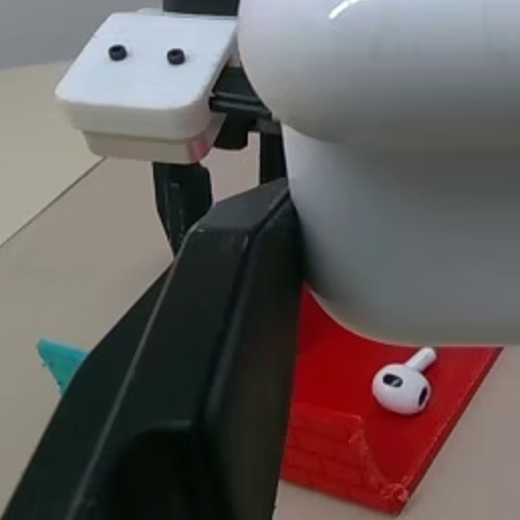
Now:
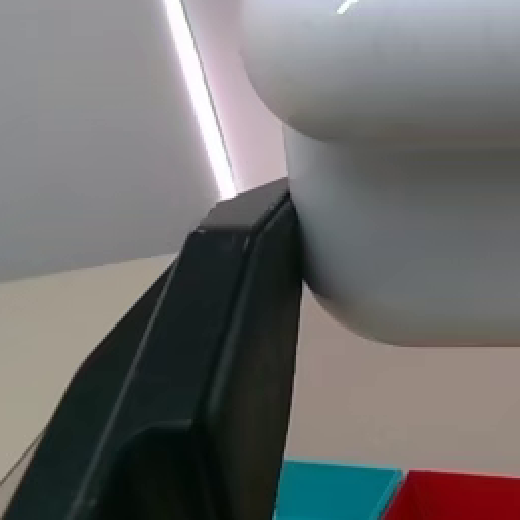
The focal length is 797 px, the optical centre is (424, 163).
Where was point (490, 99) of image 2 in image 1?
moved
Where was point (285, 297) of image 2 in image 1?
on the gripper
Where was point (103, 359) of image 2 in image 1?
on the gripper
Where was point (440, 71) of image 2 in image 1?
moved
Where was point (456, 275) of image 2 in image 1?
moved
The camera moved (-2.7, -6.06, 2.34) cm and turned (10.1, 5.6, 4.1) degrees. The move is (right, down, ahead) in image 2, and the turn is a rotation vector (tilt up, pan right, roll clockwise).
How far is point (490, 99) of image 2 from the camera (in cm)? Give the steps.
In image 1: it moved, so can't triangulate
Depth by eye ≈ 7.5 cm
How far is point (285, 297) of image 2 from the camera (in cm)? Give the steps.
In image 1: it moves with the camera, so can't triangulate
Depth by eye ≈ 8.8 cm
